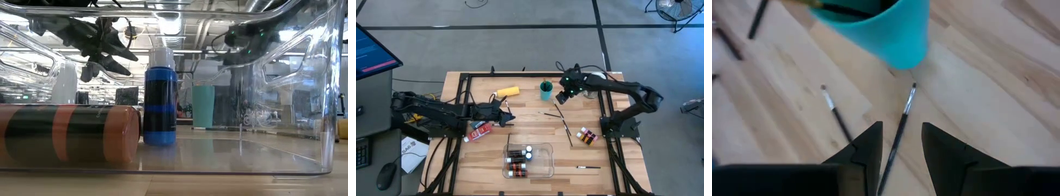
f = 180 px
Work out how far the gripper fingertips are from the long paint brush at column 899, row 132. 99 mm
